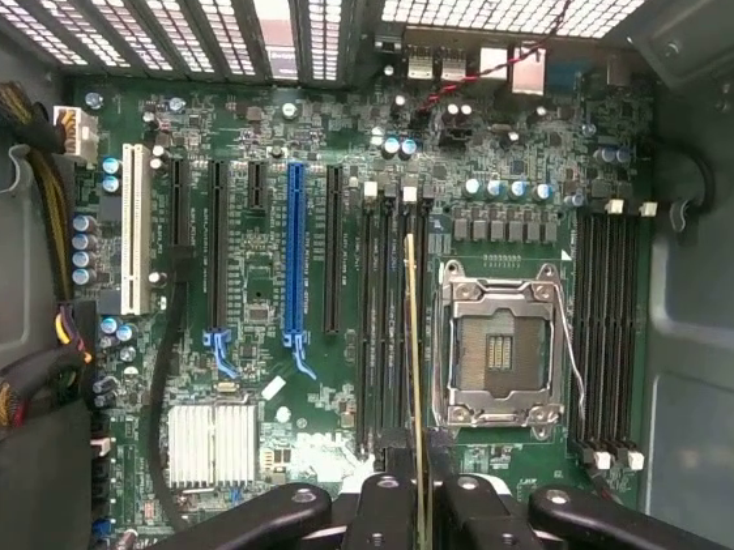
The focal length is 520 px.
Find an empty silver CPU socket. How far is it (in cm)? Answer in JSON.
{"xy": [498, 354], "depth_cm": 29.5}
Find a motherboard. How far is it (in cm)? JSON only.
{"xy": [254, 294], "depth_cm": 28.0}
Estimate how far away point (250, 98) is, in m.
0.28
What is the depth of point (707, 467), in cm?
25.9
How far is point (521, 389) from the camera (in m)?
0.30
